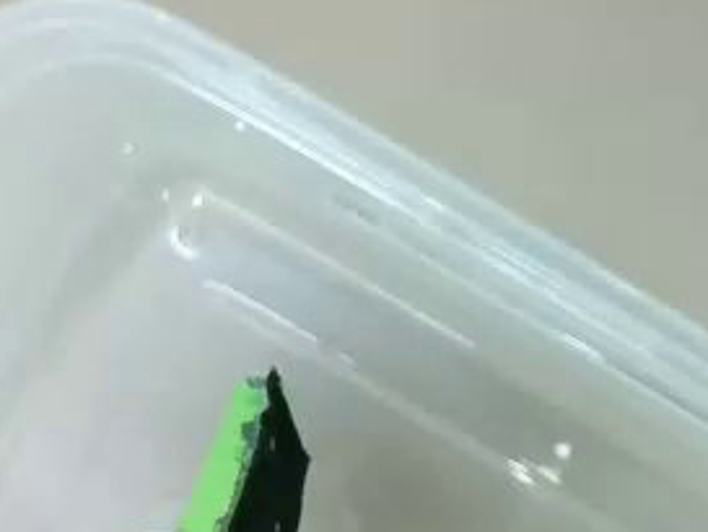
**Question:** If you measured straight from pixel (226,48) to pixel (53,203) with a ruler, what would you get? Answer in m. Leave out the unit.
**Answer:** 0.065

**Question:** How far back from the lens is pixel (584,403)? Answer in m. Leave out the unit.
**Answer:** 0.249

**Question:** How far is pixel (584,403) to pixel (600,29)? Answer in m. Leave out the unit.
**Answer:** 0.103

**Question:** Work out how far pixel (226,48) is from the camera's viewpoint. Answer in m. Leave out the unit.
**Answer:** 0.252

**Question:** the depth at pixel (561,481)? Answer in m. Leave out the unit.
**Answer:** 0.249

**Question:** Estimate the distance between the camera and pixel (45,6). Answer in m. Leave out the unit.
**Answer:** 0.254

**Question:** Give the depth of pixel (276,123) relative to the camera. Answer in m. Leave out the unit.
**Answer:** 0.252

**Question:** i need the depth for pixel (53,203)
Answer in m. Leave out the unit.
**Answer:** 0.255

